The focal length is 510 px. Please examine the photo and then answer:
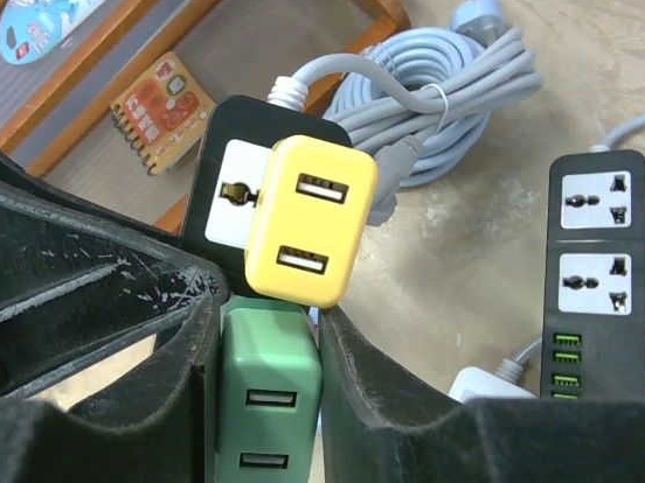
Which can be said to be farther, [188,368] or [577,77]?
[577,77]

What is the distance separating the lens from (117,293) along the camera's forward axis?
149mm

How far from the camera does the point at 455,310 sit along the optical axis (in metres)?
0.349

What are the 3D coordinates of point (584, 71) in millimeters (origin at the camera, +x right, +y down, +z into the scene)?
(177, -115, 363)

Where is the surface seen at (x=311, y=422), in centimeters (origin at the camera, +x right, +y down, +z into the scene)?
(-0.3, 4.1, 11.2)

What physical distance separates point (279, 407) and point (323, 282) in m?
0.033

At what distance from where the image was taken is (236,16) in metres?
0.479

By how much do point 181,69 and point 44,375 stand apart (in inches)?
14.87

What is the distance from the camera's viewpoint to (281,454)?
11.3cm

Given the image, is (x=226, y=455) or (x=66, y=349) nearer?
(x=226, y=455)

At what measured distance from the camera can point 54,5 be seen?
34.0 centimetres

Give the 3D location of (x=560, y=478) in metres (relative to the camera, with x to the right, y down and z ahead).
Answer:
(0.015, 0.015, 0.033)

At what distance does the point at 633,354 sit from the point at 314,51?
12.76 inches

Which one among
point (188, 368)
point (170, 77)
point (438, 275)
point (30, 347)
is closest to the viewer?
point (188, 368)

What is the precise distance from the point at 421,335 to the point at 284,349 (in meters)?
0.251

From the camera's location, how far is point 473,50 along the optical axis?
348 millimetres

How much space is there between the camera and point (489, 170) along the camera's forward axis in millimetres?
367

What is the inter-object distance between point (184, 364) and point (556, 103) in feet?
1.144

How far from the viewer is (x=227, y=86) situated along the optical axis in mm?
458

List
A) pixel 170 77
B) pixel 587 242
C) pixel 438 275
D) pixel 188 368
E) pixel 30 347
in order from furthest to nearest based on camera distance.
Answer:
pixel 170 77 > pixel 438 275 > pixel 587 242 > pixel 30 347 > pixel 188 368

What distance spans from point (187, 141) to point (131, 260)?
299 millimetres

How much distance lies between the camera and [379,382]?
0.283 feet

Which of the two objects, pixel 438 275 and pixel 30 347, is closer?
pixel 30 347
